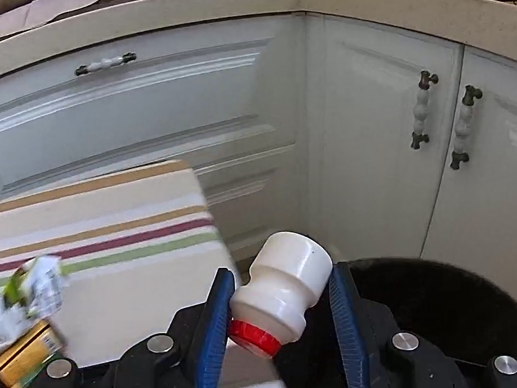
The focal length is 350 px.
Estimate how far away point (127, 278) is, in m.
0.228
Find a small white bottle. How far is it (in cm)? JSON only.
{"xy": [284, 291], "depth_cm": 10.3}
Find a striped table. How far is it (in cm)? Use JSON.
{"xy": [142, 242], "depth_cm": 26.2}
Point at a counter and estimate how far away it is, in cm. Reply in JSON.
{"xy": [175, 5], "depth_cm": 53.9}
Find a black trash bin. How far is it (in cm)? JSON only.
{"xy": [491, 321], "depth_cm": 28.6}
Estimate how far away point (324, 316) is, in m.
0.327
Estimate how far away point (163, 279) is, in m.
0.228
